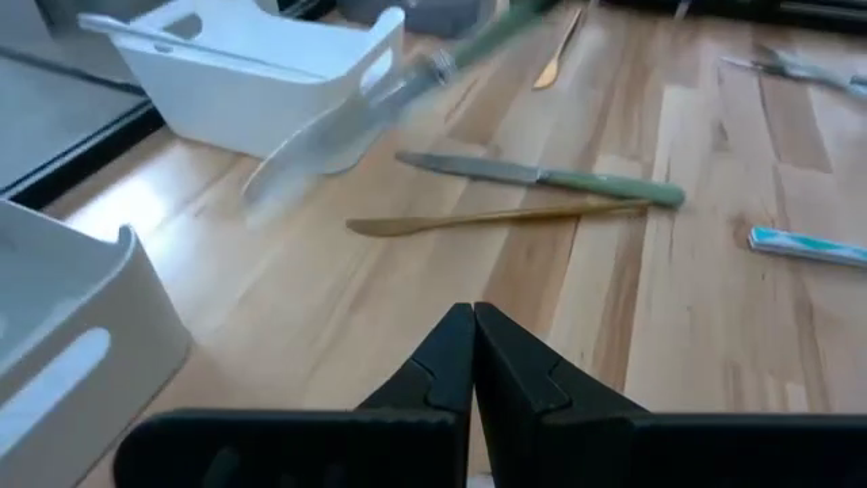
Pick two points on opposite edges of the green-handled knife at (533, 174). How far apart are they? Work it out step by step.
Physical size ≈ 21.5 cm
Edges: (396, 154), (684, 197)
Size in pixels = √((684 − 396)² + (197 − 154)²) = 291 px
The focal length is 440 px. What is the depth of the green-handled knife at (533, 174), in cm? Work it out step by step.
Depth = focal length × physical size ÷ size in pixels = 440 × 21.5 ÷ 291 = 32.5 cm
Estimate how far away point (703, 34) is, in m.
0.501
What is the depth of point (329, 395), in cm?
21.9
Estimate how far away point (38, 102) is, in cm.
200.4
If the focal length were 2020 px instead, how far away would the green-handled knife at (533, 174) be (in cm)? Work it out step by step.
Depth = focal length × physical size ÷ size in pixels = 2020 × 21.5 ÷ 291 = 149.2 cm
